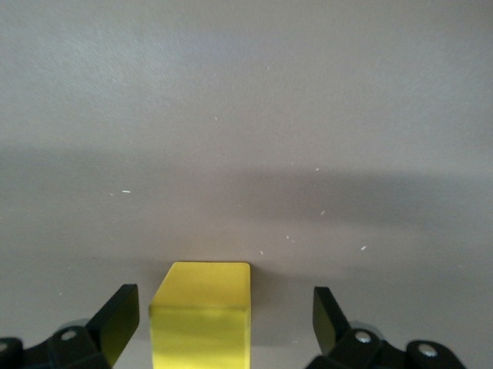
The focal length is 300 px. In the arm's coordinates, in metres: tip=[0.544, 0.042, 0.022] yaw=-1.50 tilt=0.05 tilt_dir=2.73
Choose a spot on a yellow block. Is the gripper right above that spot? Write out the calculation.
Yellow block: pixel (199, 309)
Spot straight below the gripper: (228, 293)
Gap right in the picture ≈ -0.013 m
Gap up in the picture ≈ 0.004 m
Picture right, in the arm's axes = (cos(yaw), sin(yaw)) = (cos(-1.50), sin(-1.50)) = (0.071, -0.997)
Picture up, in the arm's axes = (-sin(yaw), cos(yaw)) = (0.997, 0.071)
Move = gap right * picture right + gap up * picture up = -0.013 * (0.071, -0.997) + 0.004 * (0.997, 0.071) = (0.003, 0.013) m
Target = tip + move = (0.544, 0.042) + (0.003, 0.013) = (0.547, 0.055) m
Distance to move = sqrt(0.003^2 + 0.013^2) = 0.013 m
Lined up (within 0.02 m)? 0.013 < 0.02, so yes
